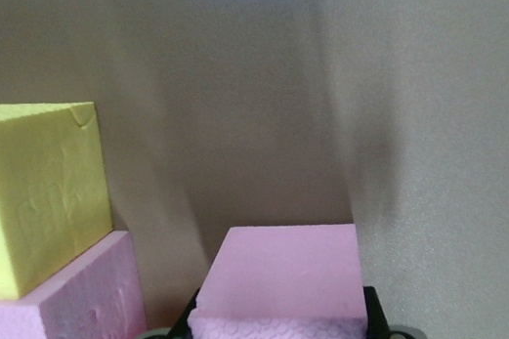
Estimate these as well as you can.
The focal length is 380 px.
**Question:** The pink block at pixel (285, 303) and the yellow block at pixel (45, 190), which one is more close to the robot fingers?
**Answer:** the pink block

